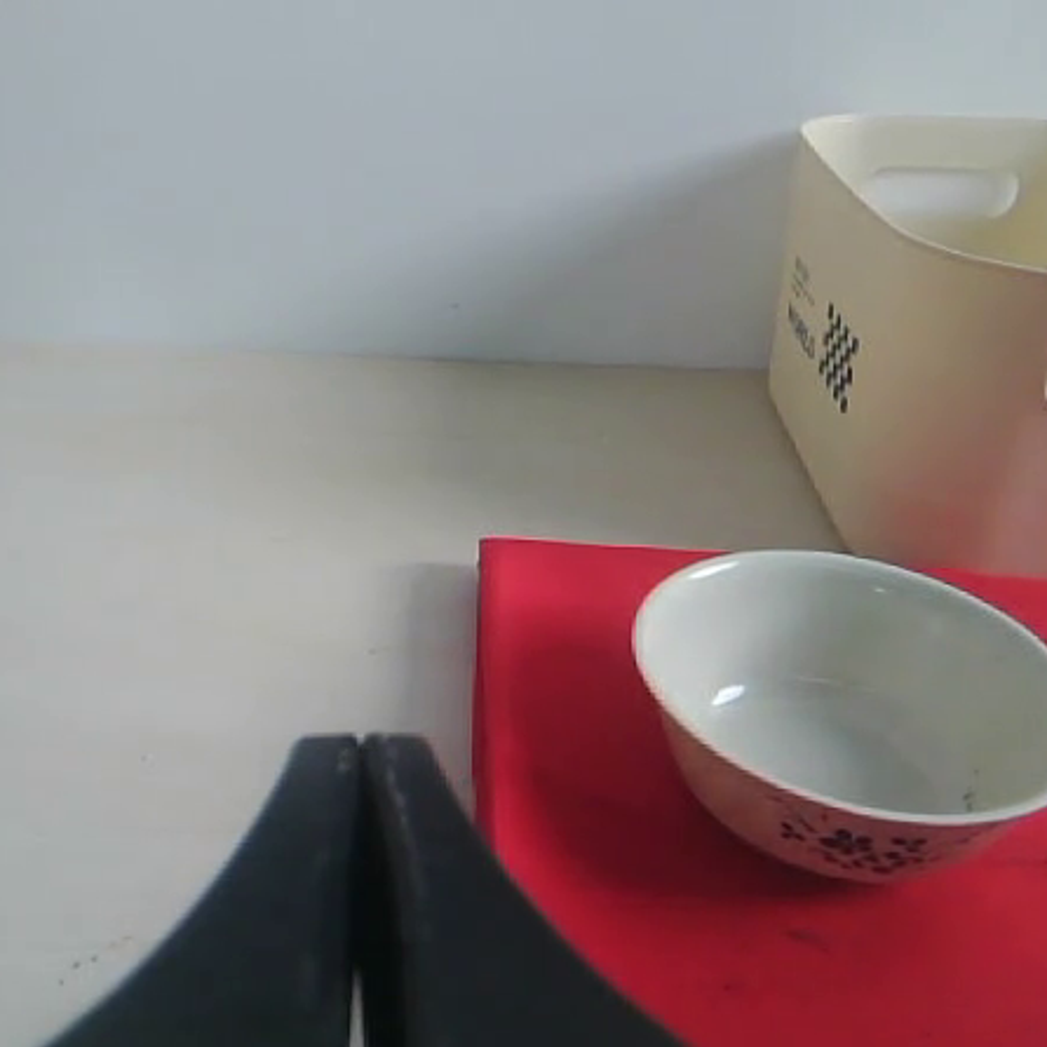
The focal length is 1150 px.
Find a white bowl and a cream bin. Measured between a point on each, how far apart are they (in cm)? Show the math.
White bowl: at (858, 703), depth ≈ 30.3 cm
Cream bin: at (966, 355), depth ≈ 33.4 cm
Gap across the image ≈ 10.4 cm
Depth gap = 33.4 − 30.3 = 3.1 cm
Distance = √(gap across the image² + depth gap²) = √(10.4² + 3.1²) = 10.9 cm
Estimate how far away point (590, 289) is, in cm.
50.0
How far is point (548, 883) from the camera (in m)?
0.26
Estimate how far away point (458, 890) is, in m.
0.09
